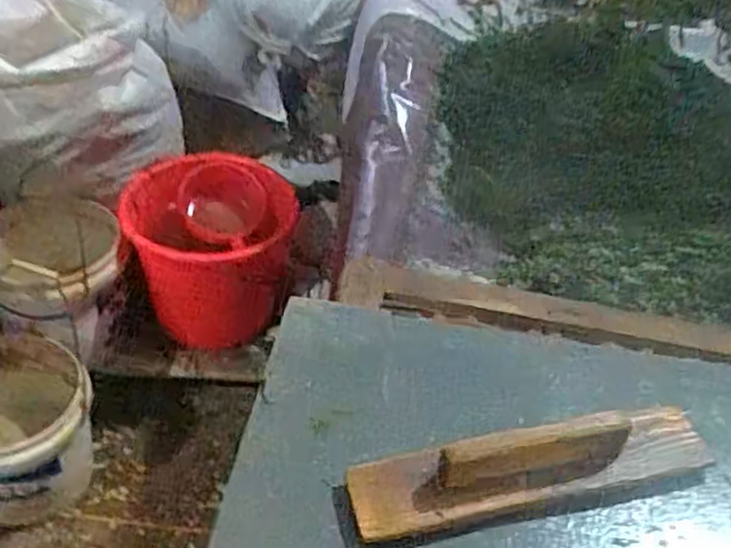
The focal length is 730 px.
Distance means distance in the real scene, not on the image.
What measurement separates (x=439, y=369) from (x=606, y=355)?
0.13m

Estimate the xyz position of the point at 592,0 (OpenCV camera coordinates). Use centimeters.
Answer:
(49.5, -59.7, 158.9)

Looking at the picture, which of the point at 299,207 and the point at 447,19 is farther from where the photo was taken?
the point at 299,207

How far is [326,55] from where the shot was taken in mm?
1600

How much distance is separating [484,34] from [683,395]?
41.56 inches

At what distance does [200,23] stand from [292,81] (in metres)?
0.25

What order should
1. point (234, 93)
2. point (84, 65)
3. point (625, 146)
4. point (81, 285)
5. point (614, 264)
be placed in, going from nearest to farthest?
point (614, 264), point (625, 146), point (84, 65), point (81, 285), point (234, 93)

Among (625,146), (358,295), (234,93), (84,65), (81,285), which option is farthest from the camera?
(234,93)

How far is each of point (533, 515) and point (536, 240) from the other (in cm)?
51.5

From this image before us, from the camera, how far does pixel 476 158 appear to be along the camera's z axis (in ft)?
3.39

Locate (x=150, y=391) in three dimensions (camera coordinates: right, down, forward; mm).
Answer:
(-486, 264, 1644)

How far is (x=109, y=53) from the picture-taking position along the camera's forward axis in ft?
4.07

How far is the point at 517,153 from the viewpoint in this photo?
104.0cm

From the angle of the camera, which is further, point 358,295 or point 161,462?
point 161,462

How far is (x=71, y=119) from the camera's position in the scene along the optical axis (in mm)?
1280

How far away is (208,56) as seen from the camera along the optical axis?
161.7 centimetres

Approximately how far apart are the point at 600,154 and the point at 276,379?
0.67m

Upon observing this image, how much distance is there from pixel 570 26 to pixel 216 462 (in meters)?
1.14

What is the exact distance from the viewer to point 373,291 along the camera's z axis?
58.9cm

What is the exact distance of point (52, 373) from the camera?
1427mm

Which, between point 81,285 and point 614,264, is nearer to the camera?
point 614,264

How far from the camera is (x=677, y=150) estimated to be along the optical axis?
1045mm

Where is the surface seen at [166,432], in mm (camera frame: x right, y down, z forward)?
(-445, 356, 1631)
